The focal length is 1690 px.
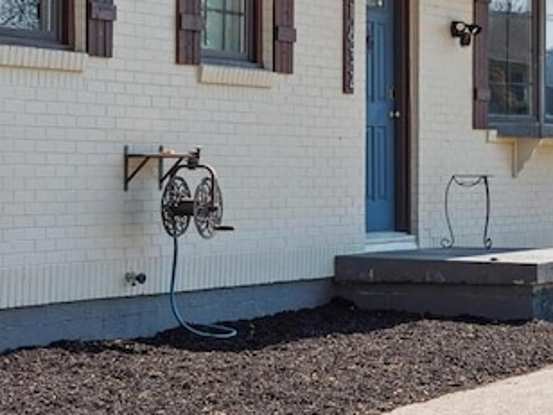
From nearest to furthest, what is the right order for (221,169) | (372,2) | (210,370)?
(210,370) < (221,169) < (372,2)

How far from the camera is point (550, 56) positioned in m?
16.2

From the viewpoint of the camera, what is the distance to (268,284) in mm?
12582

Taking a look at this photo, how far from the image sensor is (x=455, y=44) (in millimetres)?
14995

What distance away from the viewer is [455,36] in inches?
589

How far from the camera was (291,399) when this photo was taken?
9.26 metres

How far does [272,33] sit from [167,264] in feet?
6.81

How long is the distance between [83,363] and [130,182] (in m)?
1.72

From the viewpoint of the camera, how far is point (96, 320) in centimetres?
1099

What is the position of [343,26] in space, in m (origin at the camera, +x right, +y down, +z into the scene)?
(0.53, -1.44, 13.37)

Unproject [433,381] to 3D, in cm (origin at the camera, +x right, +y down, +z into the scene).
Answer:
(93, 103, 995)

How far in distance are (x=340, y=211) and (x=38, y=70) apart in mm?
3684

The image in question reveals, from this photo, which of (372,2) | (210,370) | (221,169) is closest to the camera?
(210,370)

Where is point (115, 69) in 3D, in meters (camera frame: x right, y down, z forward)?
(-1.05, -0.90, 11.07)

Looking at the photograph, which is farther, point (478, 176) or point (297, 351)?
point (478, 176)

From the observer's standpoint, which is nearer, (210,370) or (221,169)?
(210,370)

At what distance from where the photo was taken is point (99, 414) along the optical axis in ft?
28.5

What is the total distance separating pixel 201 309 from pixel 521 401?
3.28 m

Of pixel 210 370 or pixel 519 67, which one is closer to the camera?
pixel 210 370

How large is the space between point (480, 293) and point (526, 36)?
4.06 metres

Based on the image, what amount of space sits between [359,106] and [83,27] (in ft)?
11.2

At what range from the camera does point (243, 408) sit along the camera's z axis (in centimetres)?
898

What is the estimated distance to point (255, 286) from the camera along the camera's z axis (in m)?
12.5
